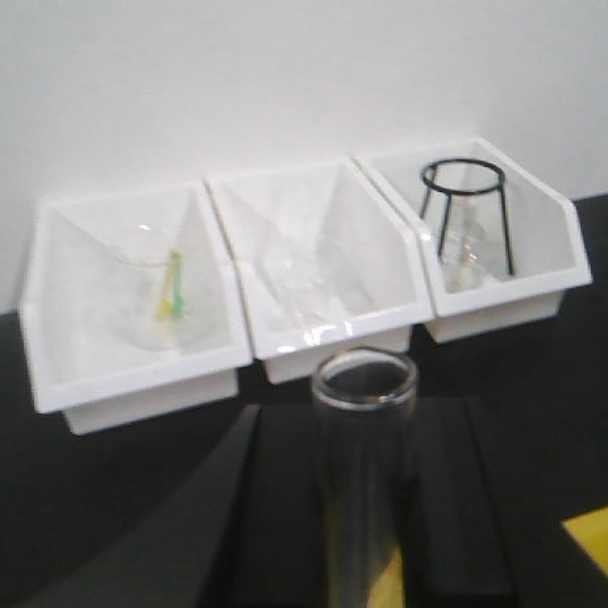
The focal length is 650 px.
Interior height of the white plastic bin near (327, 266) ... 11 cm
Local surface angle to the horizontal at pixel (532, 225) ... 82 degrees
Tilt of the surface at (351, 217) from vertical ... 9 degrees
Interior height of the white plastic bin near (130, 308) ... 10 cm
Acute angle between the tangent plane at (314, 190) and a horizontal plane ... 87 degrees
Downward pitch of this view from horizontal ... 35 degrees
